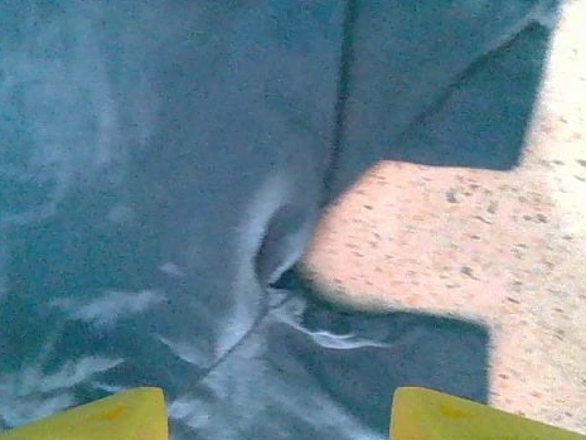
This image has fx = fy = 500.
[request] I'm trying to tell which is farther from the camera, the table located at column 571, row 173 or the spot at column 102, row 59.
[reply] the spot at column 102, row 59
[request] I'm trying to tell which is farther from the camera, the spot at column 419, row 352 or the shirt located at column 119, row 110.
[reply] the shirt located at column 119, row 110
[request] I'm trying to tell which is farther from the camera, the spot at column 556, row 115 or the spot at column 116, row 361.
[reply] the spot at column 116, row 361
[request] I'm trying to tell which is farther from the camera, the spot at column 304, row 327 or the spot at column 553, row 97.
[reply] the spot at column 304, row 327
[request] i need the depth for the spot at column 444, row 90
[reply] 199 millimeters
